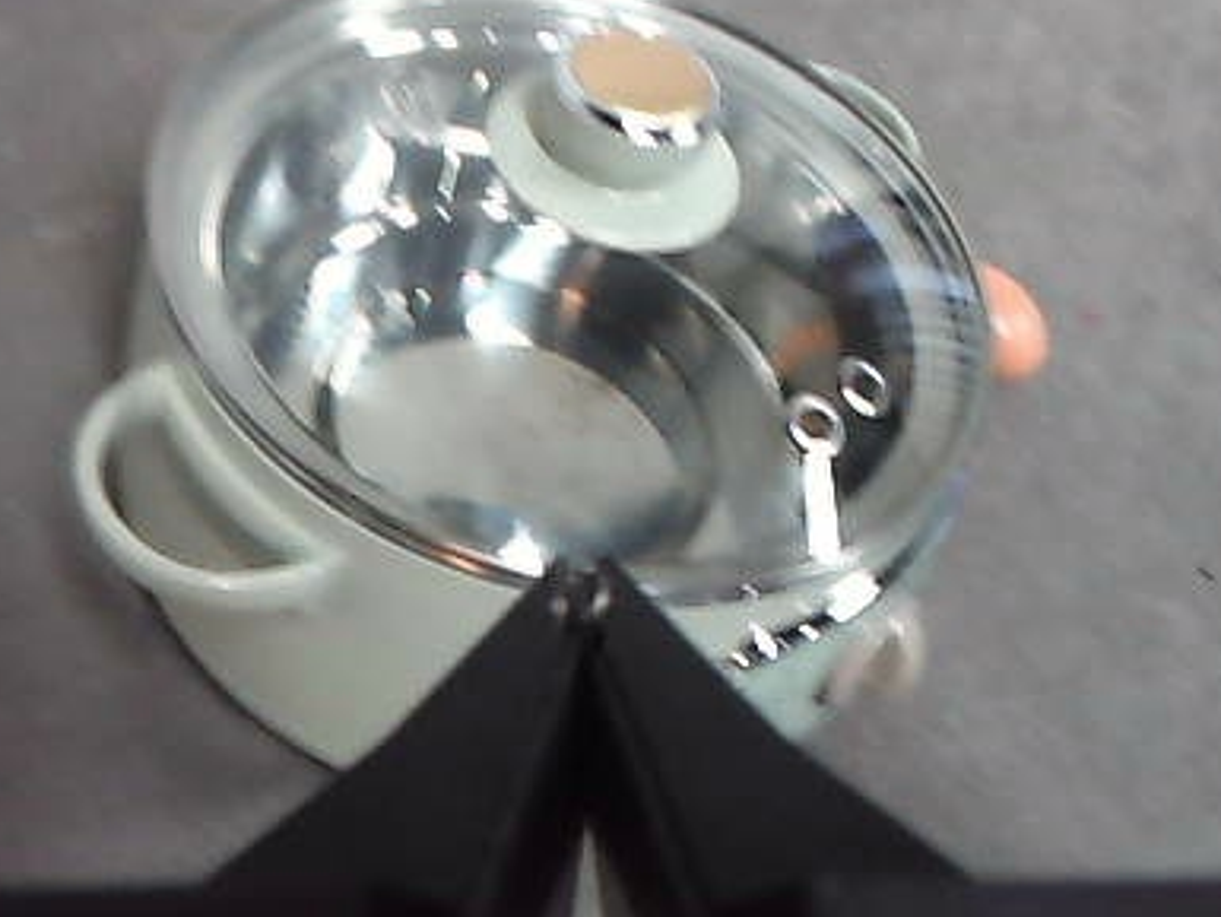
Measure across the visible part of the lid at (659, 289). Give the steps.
True span ~ 23.4 cm
Opposite edges: (150, 218), (985, 335)
Span in pixels = sqrt((985 - 150)**2 + (335 - 218)**2) = 843 px
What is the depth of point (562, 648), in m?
0.11
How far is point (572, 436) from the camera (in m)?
0.51
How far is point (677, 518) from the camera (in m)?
0.49
